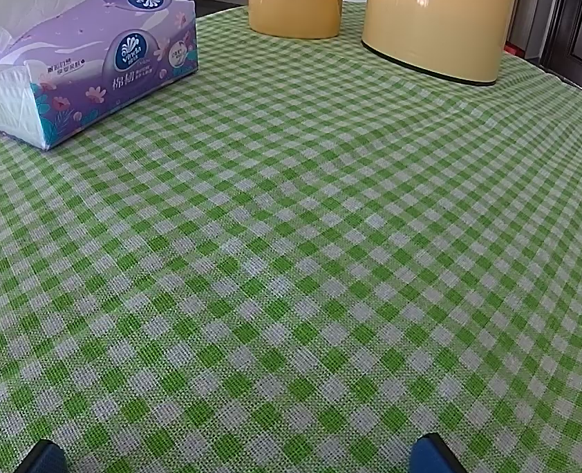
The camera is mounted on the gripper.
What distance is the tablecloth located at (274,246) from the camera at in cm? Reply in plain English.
Looks like 16.6 cm.
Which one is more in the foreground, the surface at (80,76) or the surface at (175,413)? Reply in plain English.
That would be the surface at (175,413).
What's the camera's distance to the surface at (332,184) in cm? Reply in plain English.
Estimated at 20.1 cm.
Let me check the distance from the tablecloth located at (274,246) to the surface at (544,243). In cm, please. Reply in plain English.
Around 13.8 cm.
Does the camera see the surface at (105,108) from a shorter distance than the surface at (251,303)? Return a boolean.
false
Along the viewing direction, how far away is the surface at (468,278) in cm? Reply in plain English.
Roughly 16.5 cm.
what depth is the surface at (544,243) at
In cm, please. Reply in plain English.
Estimated at 19.0 cm.
